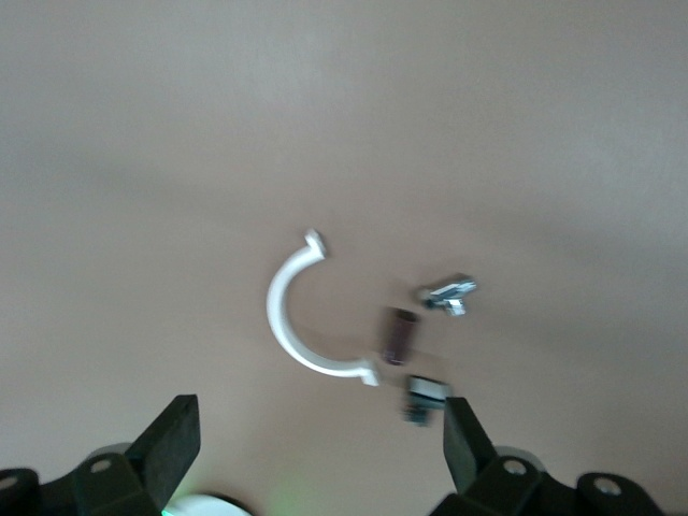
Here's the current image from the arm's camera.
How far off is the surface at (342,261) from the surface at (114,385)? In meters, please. 0.383 m
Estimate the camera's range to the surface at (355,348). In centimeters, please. 52.2 cm
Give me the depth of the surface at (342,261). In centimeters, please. 49.0 cm
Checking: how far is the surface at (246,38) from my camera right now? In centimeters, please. 43.0 cm
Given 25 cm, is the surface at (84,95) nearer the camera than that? no
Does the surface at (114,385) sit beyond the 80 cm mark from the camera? no
